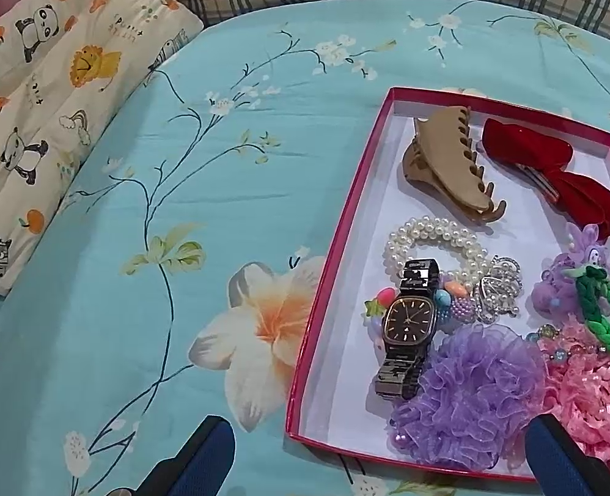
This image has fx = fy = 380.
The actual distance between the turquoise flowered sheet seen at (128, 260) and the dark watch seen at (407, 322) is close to 22.8 centimeters.
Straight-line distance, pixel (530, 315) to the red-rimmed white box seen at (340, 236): 13.5 centimeters.
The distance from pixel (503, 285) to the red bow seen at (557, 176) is 10.8 centimeters.
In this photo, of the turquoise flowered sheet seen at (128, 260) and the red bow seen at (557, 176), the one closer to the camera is the red bow.
